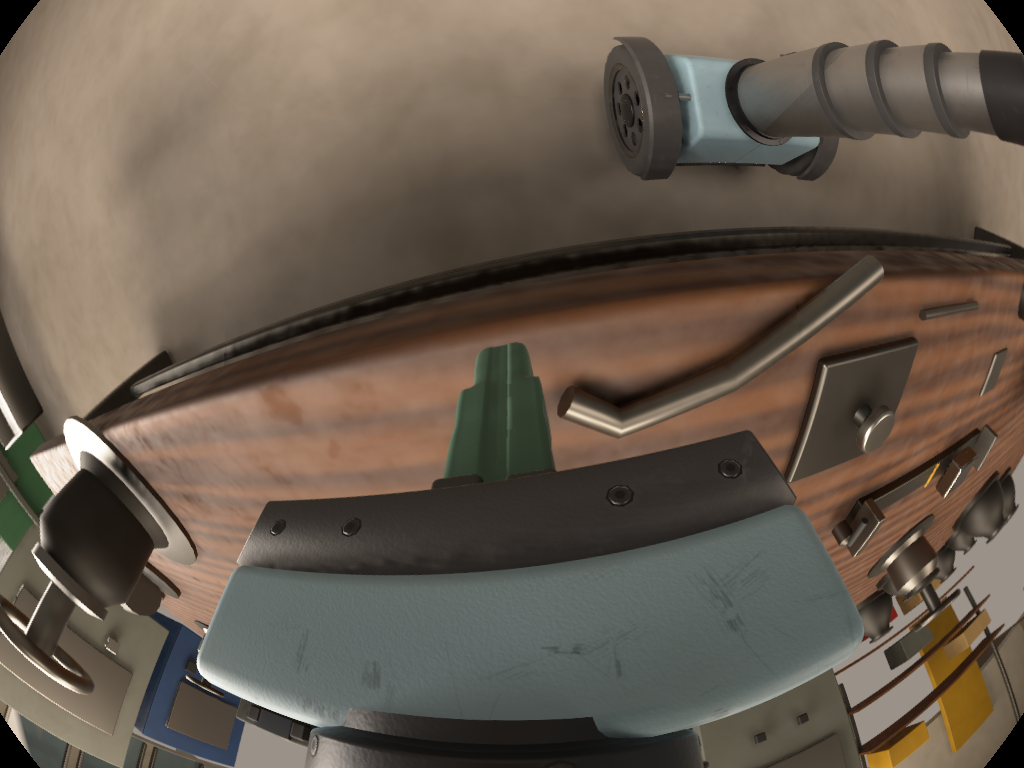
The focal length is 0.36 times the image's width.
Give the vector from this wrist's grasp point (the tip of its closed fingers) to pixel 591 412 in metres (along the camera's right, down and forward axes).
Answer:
(0.056, 0.027, 0.089)

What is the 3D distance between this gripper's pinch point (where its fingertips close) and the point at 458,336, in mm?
97

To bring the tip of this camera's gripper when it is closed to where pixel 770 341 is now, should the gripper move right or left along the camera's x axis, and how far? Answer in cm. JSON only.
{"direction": "right", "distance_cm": 18.8}

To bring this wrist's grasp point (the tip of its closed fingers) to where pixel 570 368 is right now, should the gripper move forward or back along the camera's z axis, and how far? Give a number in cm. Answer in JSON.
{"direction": "forward", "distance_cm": 9.6}

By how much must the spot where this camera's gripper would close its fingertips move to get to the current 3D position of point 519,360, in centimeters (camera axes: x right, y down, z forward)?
(0.5, -0.1, -2.1)

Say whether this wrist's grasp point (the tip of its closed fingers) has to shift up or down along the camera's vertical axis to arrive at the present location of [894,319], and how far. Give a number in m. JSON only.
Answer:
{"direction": "up", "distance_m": 0.056}

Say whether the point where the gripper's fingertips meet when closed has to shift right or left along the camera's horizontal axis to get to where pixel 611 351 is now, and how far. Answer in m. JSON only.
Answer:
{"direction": "right", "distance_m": 0.070}

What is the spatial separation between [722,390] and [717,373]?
0.041 ft

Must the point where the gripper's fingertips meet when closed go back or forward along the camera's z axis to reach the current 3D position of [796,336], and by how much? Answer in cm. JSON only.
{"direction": "forward", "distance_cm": 5.5}

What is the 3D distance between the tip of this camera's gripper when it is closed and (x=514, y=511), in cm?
9.7

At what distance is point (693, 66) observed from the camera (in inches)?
17.61

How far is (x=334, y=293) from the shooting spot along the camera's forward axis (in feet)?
3.53

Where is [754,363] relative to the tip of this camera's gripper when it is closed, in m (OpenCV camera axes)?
(0.174, -0.007, 0.068)

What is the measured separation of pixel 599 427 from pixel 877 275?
0.861ft

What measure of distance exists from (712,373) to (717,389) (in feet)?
0.04

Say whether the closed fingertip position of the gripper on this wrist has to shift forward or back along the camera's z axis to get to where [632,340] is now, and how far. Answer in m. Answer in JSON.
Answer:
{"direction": "forward", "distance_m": 0.084}

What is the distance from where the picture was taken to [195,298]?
1051 millimetres

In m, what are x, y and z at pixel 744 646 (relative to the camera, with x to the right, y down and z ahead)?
(0.029, 0.032, 0.030)

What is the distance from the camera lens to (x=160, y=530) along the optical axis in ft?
1.29

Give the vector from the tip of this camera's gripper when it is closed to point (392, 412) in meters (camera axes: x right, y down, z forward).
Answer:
(-0.089, 0.029, 0.117)
